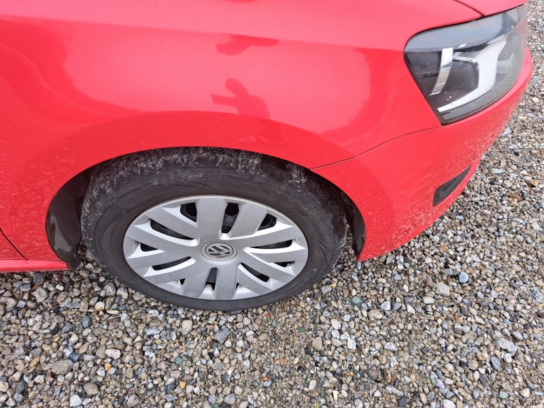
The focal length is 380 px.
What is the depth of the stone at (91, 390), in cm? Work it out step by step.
Opposite edges: (83, 389), (99, 389)
Real size ≈ 3.8 cm
Size in the image = 99 - 83 = 16 px
Distance from the camera = focal length * real size / size in the image = 380 * 3.8 / 16 = 90.2 cm
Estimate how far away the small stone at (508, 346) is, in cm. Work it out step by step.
Opposite edges: (497, 341), (516, 351)
Real size ≈ 5.7 cm
Size in the image = sqrt((516 - 497)^2 + (351 - 341)^2) = 21 px
Distance from the camera = focal length * real size / size in the image = 380 * 5.7 / 21 = 103.1 cm
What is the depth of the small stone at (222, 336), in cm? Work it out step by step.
Opposite edges: (227, 328), (217, 341)
Real size ≈ 4.4 cm
Size in the image = sqrt((227 - 217)^2 + (341 - 328)^2) = 16 px
Distance from the camera = focal length * real size / size in the image = 380 * 4.4 / 16 = 104.5 cm
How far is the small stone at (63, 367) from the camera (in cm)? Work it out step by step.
Opposite edges: (51, 366), (72, 366)
Real size ≈ 5.5 cm
Size in the image = 72 - 51 = 21 px
Distance from the camera = focal length * real size / size in the image = 380 * 5.5 / 21 = 99.5 cm
